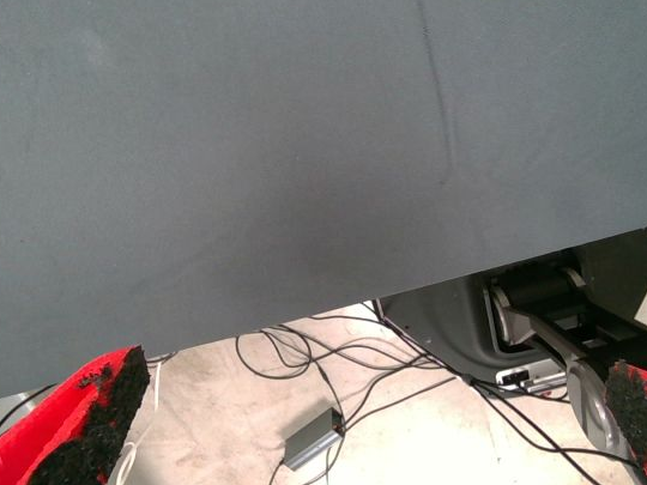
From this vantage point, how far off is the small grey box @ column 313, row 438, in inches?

~62.7 inches

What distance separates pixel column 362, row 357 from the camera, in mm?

~1532 millimetres

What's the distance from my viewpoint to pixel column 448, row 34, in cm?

~25.8 centimetres

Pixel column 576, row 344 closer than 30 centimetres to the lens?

No

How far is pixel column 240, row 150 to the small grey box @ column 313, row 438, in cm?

~150.5 centimetres

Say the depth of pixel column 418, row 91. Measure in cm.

~26.9 centimetres

